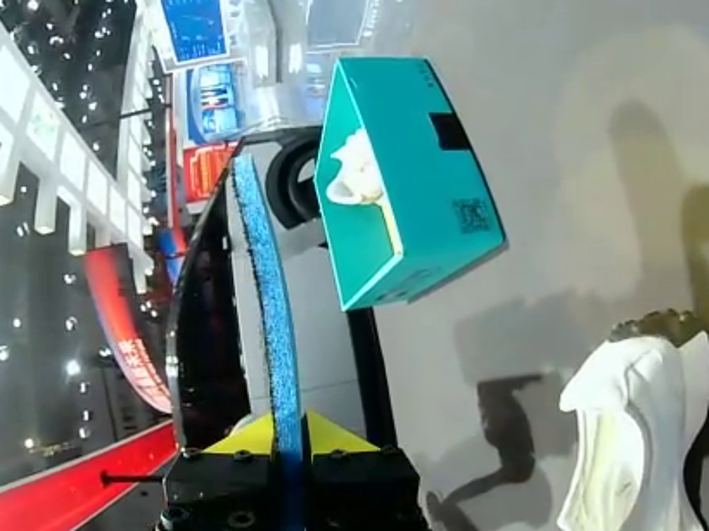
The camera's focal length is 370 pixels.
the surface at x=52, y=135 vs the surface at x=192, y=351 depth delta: 273 centimeters.
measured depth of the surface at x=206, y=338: 248 centimeters.
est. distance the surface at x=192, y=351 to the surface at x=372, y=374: 134 centimeters.
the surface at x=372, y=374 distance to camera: 265 centimeters.
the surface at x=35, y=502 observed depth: 290 centimeters.
